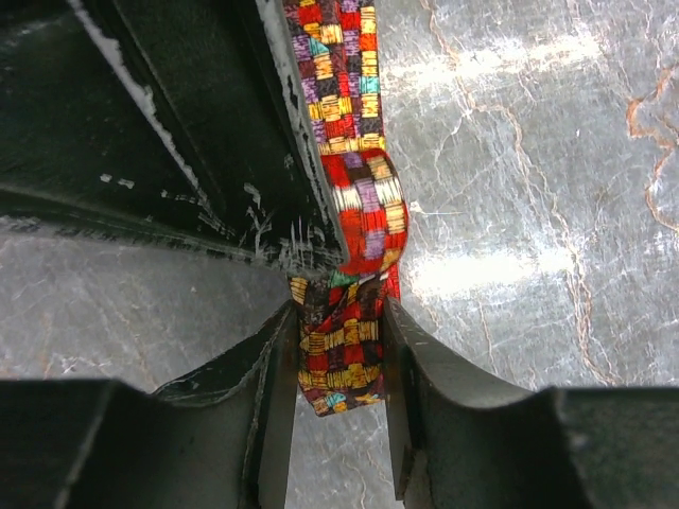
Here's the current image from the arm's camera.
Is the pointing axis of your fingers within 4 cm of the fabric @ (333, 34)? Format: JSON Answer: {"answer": false}
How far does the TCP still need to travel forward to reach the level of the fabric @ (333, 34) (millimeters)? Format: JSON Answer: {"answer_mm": 68}
